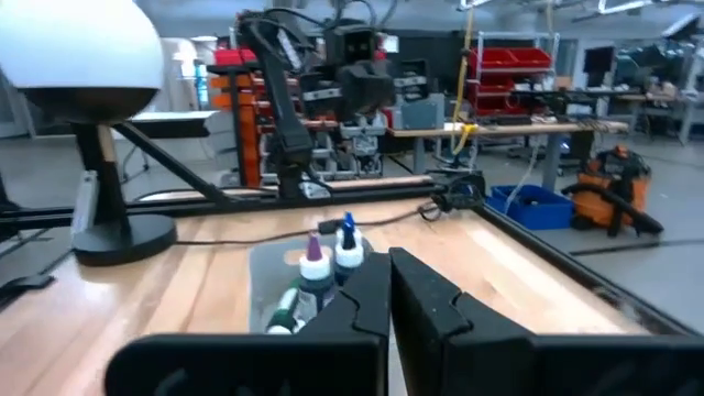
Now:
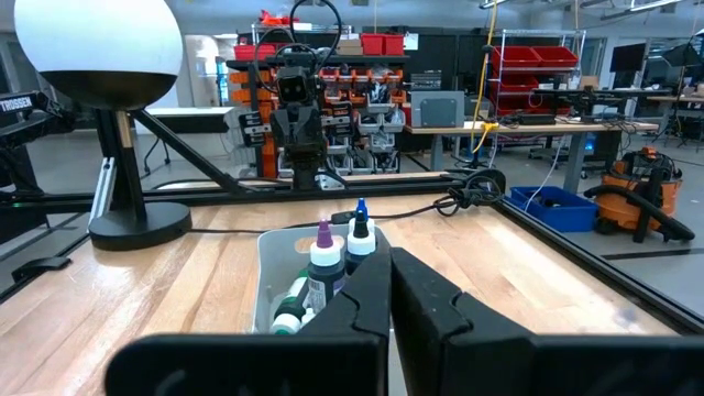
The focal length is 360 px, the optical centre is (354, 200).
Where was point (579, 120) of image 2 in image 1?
[554, 120]
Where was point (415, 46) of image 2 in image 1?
[395, 49]
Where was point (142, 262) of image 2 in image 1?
[129, 277]
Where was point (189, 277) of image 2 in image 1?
[178, 291]
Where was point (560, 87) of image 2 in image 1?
[535, 87]
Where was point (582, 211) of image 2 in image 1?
[559, 208]
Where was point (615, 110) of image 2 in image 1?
[588, 110]
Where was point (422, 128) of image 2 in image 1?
[404, 130]
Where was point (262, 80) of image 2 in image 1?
[242, 85]
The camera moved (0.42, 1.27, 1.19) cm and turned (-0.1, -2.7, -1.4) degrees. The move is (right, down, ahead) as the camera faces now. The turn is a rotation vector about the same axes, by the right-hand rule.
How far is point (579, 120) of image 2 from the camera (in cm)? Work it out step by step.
Same point in image 1: (554, 120)
Lens distortion: small
Without the rotation = (554, 120) rotated by (0.1, 2.7, 1.4) degrees = (579, 122)
Parallax in y = 122 - 120 = 2 px, too small to triangulate
Depth by eye ≈ 260.0 cm
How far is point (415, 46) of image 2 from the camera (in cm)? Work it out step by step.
Same point in image 1: (395, 49)
Lens distortion: small
Without the rotation = (395, 49) rotated by (0.1, 2.7, 1.4) degrees = (416, 48)
Parallax in y = 48 - 46 = 2 px, too small to triangulate
Depth by eye ≈ 376.3 cm
